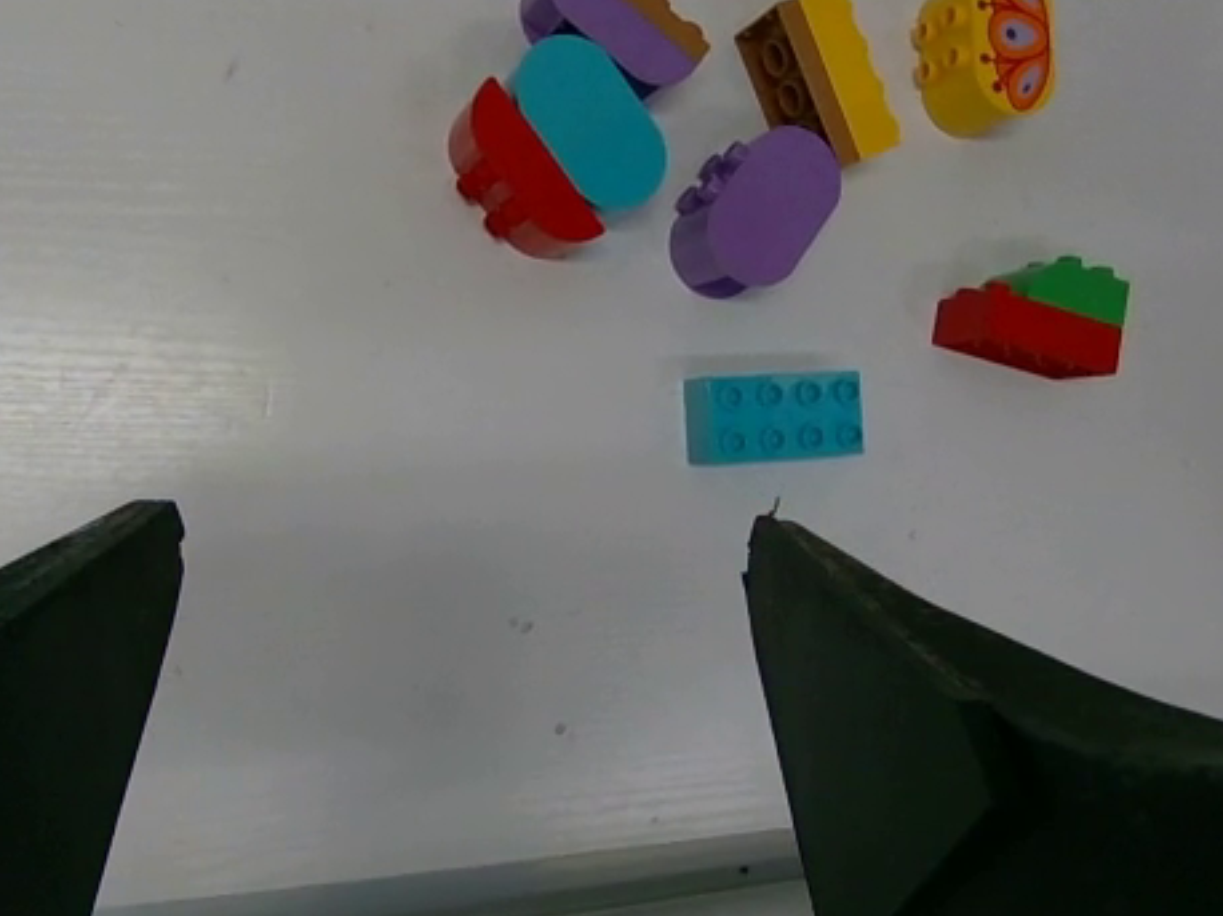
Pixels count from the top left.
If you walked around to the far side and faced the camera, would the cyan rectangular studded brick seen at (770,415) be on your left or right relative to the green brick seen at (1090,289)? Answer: right
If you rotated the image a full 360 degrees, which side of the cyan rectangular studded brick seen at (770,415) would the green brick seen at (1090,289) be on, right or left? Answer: right
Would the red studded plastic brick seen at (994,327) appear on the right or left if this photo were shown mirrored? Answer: left
